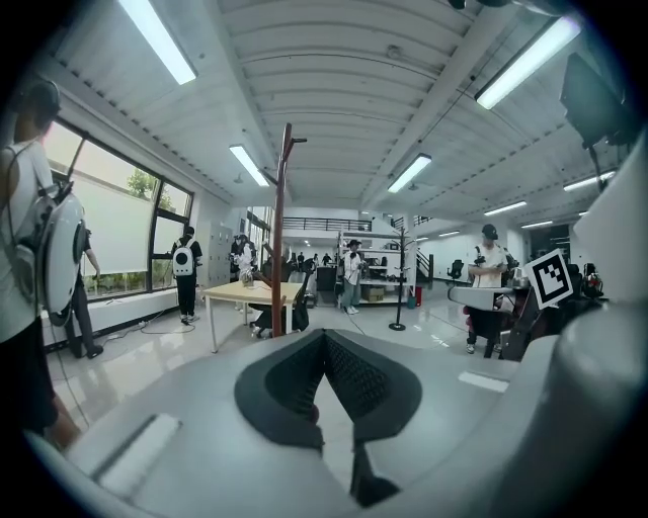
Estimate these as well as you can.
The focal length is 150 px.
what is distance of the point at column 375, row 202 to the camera 3.83 m
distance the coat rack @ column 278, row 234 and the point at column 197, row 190 3.70 m
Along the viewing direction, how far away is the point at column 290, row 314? 1.41 m
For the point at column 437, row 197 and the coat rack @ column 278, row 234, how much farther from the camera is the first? 2.73 m
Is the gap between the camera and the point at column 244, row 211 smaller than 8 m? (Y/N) Y
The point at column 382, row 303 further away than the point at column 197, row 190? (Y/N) Y
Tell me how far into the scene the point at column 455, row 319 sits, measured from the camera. 2.41 m
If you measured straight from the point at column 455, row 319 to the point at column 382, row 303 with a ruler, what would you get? 1.73 m
